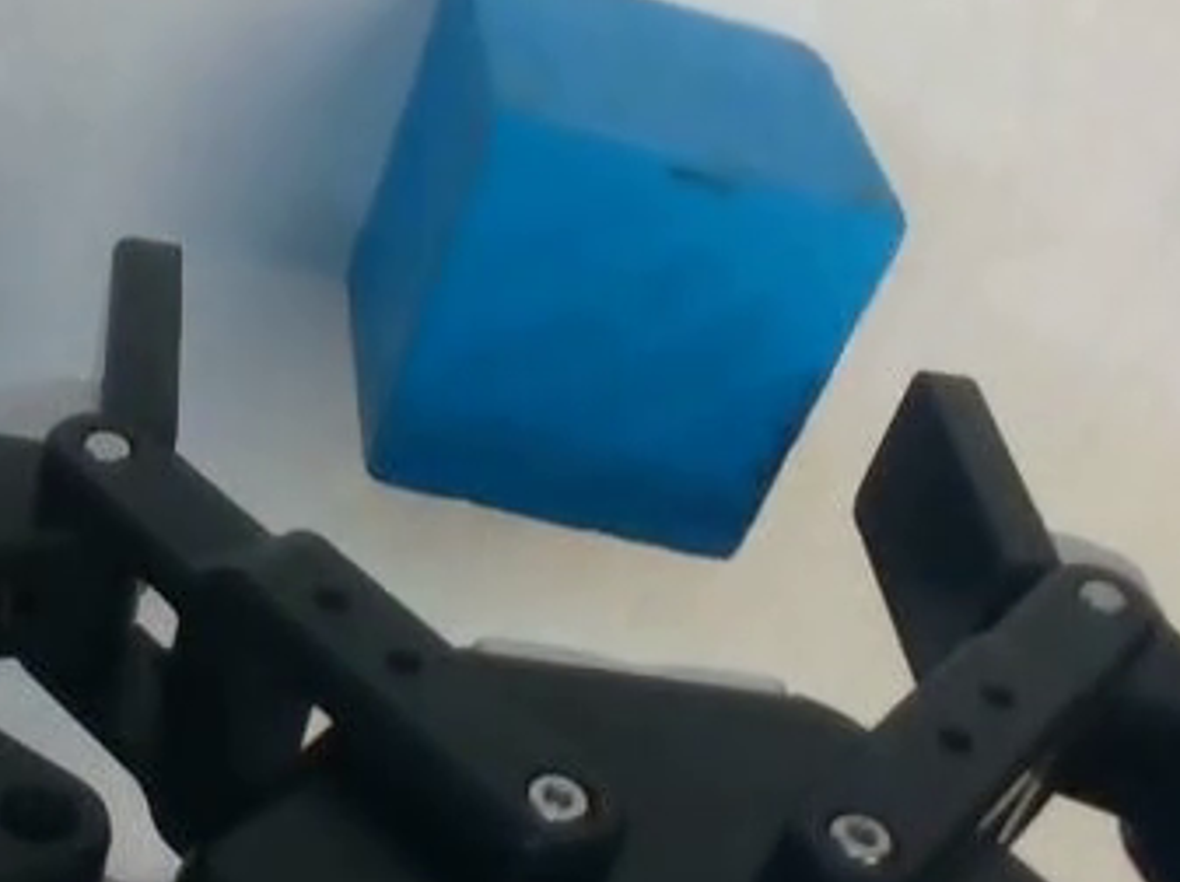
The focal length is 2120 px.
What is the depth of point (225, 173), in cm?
28.5
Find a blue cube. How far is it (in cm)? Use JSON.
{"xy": [635, 225], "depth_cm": 23.1}
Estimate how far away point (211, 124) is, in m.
0.281
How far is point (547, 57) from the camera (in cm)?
23.9
